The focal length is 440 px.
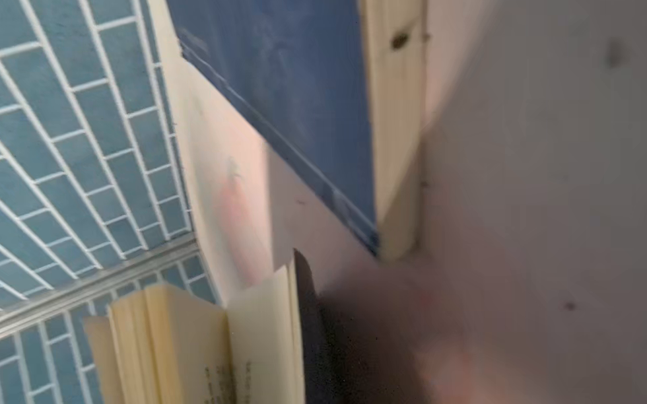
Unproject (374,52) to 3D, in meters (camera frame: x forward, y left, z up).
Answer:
(0.071, -0.008, 0.022)

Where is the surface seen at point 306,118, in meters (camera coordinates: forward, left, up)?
(0.103, 0.004, 0.018)

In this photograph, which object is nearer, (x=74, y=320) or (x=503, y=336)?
(x=503, y=336)

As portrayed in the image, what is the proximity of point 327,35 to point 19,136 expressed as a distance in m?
0.47

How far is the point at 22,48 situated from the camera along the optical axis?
35.5 centimetres

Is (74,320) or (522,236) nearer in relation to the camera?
(522,236)

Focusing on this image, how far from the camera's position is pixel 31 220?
1.799ft

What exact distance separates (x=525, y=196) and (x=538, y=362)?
1.10 inches

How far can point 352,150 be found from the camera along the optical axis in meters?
0.09

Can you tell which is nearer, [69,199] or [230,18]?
[230,18]

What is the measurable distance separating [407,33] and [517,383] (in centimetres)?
6.0

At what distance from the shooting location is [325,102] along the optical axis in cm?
9.0

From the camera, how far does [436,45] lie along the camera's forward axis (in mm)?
70

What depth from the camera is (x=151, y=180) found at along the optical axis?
0.61 meters

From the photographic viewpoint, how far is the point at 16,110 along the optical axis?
40.2cm

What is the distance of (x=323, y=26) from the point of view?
0.262 ft

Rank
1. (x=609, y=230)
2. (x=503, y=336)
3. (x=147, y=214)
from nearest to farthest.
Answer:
(x=609, y=230) < (x=503, y=336) < (x=147, y=214)

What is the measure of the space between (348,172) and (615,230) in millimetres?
48

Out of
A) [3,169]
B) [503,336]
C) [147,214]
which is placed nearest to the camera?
[503,336]

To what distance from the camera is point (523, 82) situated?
58mm

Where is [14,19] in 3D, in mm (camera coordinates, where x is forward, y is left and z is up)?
(332, 245, 134)

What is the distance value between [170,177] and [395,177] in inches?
23.20
